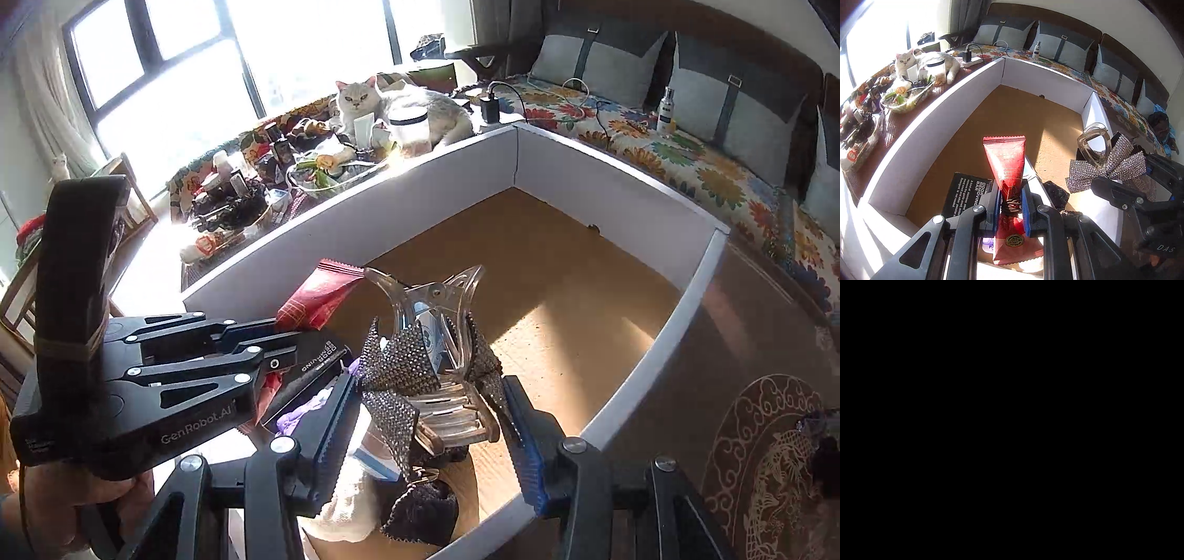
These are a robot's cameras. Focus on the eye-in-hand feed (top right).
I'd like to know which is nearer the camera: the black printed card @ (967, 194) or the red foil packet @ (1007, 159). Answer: I'd say the red foil packet.
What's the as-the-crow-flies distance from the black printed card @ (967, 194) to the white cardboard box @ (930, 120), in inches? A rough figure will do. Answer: Straight line: 5 inches.
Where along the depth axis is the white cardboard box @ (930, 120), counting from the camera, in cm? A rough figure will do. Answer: The depth is 17 centimetres.
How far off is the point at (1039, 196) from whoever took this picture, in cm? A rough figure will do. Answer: Somewhere near 9 centimetres.
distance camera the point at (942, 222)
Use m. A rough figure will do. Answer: I'd say 0.06 metres.
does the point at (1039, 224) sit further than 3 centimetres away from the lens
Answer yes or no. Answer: Yes
